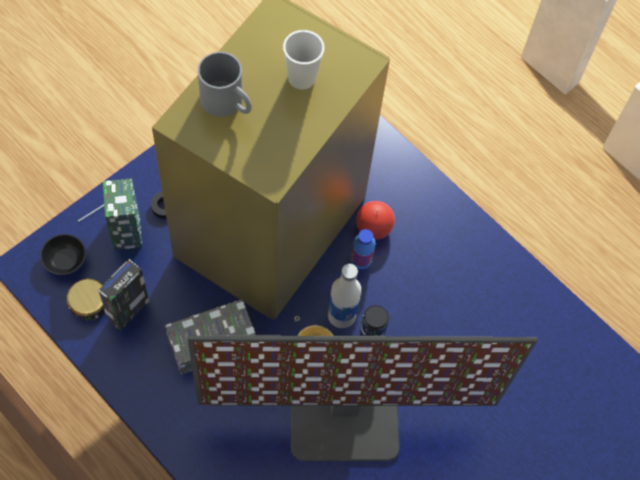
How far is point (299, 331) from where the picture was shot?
237.4 cm

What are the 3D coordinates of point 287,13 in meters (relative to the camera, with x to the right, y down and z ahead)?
(-0.060, -0.421, 2.075)

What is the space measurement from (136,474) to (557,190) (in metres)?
1.505

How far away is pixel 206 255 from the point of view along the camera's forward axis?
90.79 inches

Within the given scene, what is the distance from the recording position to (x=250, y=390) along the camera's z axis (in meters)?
2.094

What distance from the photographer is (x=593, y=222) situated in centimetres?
336.5

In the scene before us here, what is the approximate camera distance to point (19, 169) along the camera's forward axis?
10.988 feet

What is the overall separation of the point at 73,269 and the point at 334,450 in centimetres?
68.1

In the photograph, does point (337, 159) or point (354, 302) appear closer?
point (337, 159)

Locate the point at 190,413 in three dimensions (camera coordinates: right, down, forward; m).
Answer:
(-0.265, 0.355, 2.284)

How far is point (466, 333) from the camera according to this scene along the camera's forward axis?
2.390m

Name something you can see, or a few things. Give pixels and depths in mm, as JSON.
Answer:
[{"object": "bottle", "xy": [363, 250], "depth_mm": 2365}]

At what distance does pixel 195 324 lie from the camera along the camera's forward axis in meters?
2.299

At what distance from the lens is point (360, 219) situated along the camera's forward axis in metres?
2.431

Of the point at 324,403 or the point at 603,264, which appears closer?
the point at 324,403

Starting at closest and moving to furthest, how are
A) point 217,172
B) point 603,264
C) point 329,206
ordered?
point 217,172 → point 329,206 → point 603,264

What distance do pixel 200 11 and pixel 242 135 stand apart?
178.8 cm

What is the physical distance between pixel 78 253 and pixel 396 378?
795 mm
